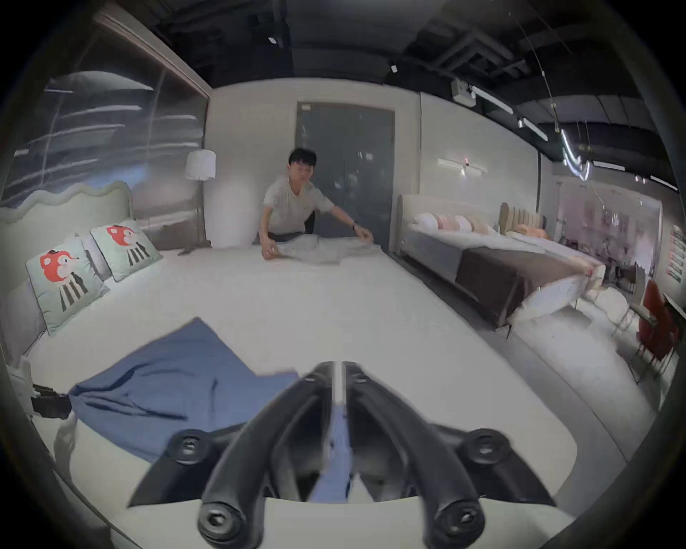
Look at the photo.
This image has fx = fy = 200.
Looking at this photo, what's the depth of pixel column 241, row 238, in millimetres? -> 2623 mm
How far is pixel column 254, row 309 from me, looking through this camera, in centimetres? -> 52.2 cm
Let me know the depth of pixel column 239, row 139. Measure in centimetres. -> 216.2 cm
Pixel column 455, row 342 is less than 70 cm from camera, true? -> Yes
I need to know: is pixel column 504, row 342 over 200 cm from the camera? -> No
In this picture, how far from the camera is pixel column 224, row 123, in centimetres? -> 203.0 cm
